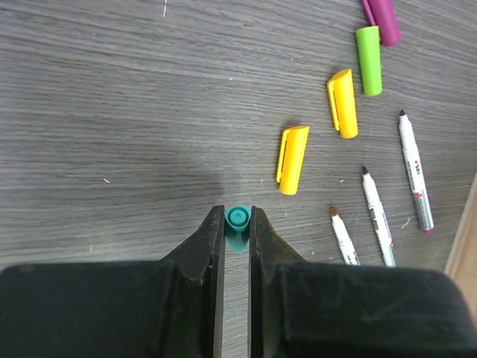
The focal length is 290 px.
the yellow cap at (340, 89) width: 0.014 metres
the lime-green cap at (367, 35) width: 0.012 metres
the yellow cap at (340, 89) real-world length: 0.041 metres
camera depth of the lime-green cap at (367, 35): 0.170 metres
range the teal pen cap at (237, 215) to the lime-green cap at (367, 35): 0.133 metres
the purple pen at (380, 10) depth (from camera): 0.169 metres
